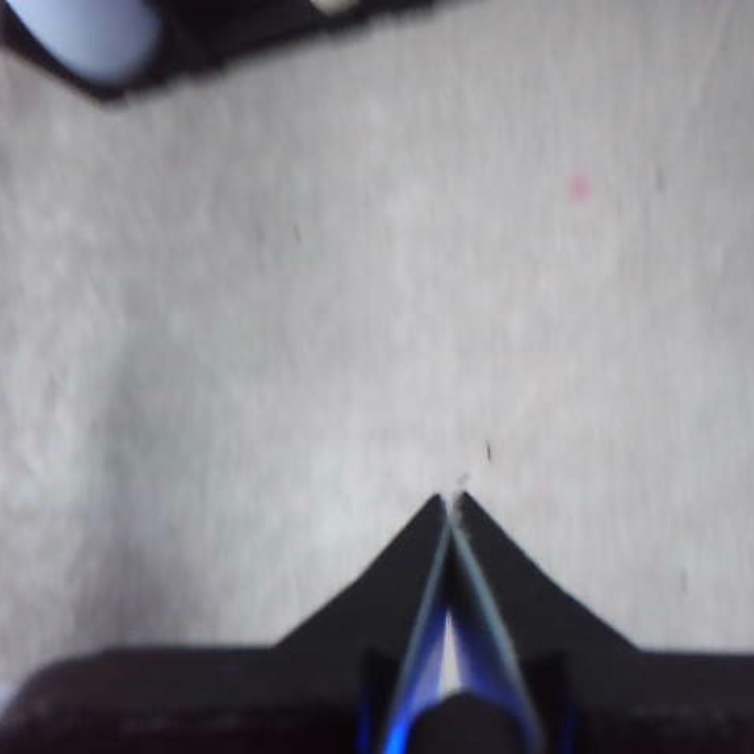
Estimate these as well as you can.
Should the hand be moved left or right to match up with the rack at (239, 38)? left
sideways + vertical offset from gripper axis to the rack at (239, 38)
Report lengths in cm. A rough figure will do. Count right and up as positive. -12, 10
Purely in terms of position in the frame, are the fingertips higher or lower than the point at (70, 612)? higher
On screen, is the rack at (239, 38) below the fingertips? no
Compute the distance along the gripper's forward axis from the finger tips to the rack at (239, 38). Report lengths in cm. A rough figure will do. 34
